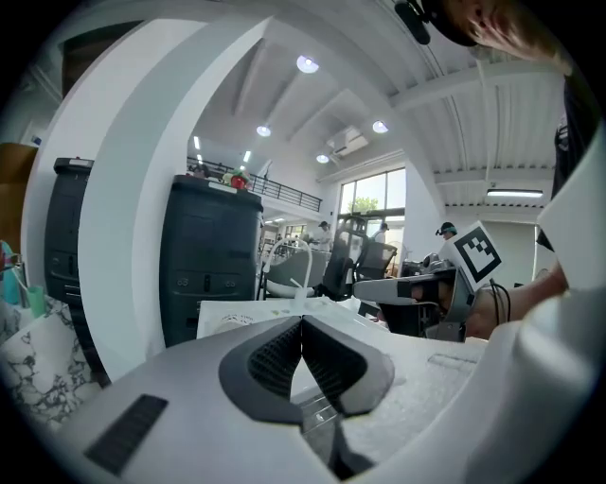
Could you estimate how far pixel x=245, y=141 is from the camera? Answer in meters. 4.932 m.
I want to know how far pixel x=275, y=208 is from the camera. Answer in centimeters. 638.4 cm.
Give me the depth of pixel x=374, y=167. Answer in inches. 199.9 in.
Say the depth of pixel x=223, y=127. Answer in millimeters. 4235 mm.
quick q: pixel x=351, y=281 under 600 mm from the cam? No.
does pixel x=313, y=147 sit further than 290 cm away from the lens Yes.
